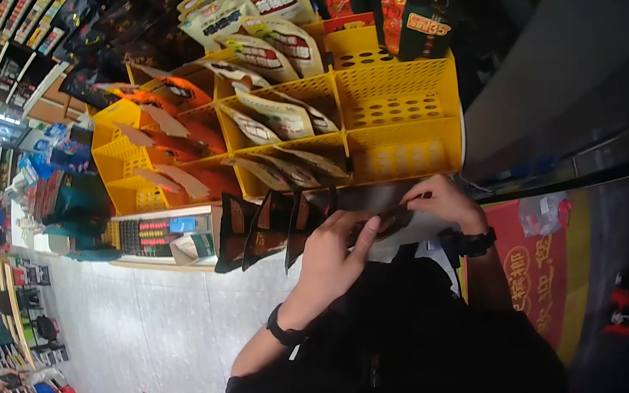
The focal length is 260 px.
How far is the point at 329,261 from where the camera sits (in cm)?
30.6

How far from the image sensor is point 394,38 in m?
0.43

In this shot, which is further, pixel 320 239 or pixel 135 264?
pixel 135 264

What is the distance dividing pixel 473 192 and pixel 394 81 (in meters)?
0.99

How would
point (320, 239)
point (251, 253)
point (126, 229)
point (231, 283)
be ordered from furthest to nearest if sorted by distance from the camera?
point (231, 283) > point (126, 229) > point (251, 253) > point (320, 239)

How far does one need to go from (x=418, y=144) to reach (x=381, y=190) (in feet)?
0.51

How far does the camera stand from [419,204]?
0.42 m

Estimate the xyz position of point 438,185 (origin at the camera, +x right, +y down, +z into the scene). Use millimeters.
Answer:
(206, -16, 401)

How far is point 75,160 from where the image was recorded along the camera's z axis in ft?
1.98

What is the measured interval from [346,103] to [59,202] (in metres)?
0.88

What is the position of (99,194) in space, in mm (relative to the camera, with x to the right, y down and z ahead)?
(-692, 3, 646)

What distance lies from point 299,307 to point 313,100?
0.44 metres

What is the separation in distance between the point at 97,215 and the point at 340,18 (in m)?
0.93

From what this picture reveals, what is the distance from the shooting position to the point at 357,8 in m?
0.41

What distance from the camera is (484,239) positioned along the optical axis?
358mm

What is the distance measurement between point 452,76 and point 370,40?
0.23m

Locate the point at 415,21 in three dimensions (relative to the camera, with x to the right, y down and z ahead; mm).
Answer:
(183, -292, 353)

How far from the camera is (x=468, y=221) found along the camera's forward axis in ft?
1.23

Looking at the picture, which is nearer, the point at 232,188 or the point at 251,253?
the point at 251,253

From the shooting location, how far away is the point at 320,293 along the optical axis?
302 mm

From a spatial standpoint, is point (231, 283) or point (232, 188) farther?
point (231, 283)

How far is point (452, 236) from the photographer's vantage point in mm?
409

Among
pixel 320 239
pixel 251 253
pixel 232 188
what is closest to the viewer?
pixel 320 239
